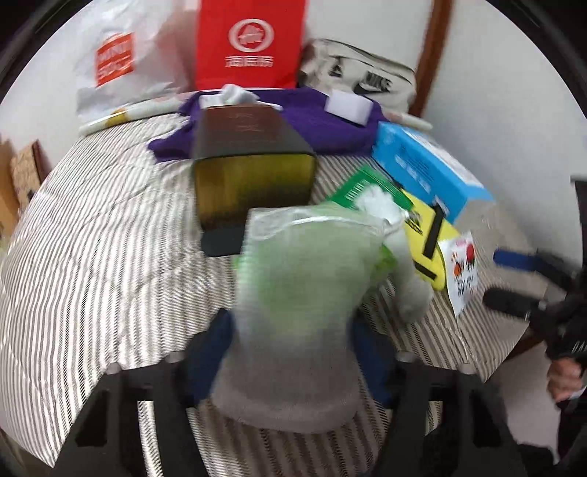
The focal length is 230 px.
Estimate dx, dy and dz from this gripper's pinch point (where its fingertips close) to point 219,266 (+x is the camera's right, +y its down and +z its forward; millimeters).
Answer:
(-46, -27, 13)

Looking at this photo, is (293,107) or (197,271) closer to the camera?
(197,271)

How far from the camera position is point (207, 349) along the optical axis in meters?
0.08

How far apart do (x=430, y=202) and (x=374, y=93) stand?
0.41 metres

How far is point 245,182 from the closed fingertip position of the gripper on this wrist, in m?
0.08

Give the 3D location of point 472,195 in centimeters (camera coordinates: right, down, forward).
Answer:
(17.5, -5.7, 15.8)

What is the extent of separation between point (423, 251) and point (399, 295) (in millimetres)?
55

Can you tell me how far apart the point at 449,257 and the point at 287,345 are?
0.14m

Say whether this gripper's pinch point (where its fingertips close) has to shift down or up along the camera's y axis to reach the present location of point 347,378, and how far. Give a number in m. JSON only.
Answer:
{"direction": "down", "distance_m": 0.030}

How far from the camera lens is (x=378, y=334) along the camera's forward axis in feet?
0.29

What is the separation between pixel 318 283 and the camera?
0.10m

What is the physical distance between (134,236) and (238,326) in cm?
11.7

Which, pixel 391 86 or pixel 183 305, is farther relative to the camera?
pixel 391 86

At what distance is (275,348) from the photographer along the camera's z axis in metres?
0.10

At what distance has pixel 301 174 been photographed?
13.8 cm

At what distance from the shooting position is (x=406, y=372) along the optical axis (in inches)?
2.45

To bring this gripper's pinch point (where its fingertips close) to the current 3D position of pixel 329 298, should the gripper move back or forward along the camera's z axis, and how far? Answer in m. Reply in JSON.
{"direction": "back", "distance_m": 0.032}

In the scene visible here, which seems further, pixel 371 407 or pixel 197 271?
pixel 197 271

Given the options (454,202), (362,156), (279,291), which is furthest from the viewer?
(362,156)

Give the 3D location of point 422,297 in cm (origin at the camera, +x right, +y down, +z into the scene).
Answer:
(8.4, 2.7, 12.3)

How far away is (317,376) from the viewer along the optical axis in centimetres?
10.1

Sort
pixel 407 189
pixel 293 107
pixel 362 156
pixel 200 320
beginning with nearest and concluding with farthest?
1. pixel 200 320
2. pixel 407 189
3. pixel 362 156
4. pixel 293 107

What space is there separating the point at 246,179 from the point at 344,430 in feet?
0.51

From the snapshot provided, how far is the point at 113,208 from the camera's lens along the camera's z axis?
0.532 ft

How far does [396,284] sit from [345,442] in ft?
0.32

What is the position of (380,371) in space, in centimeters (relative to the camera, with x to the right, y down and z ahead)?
(3.2, 4.1, 6.8)

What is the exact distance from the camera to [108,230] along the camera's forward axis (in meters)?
0.14
